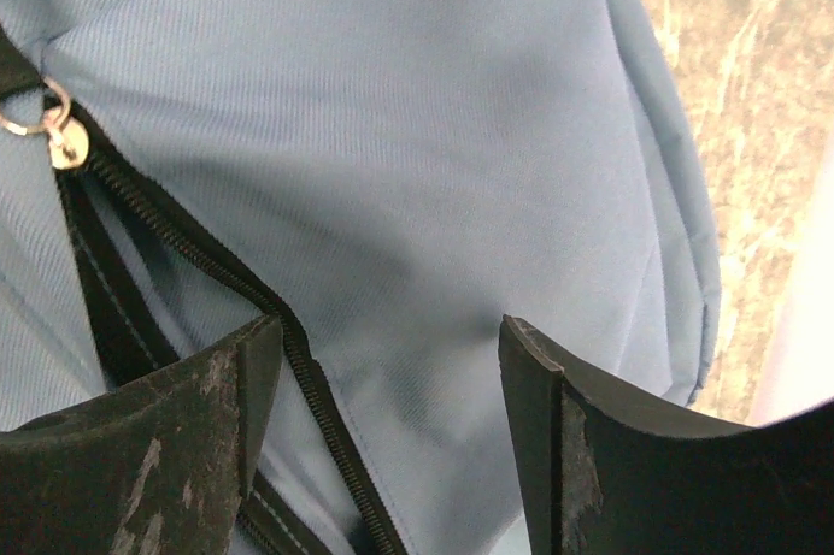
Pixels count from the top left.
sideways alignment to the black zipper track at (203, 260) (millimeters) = left 46
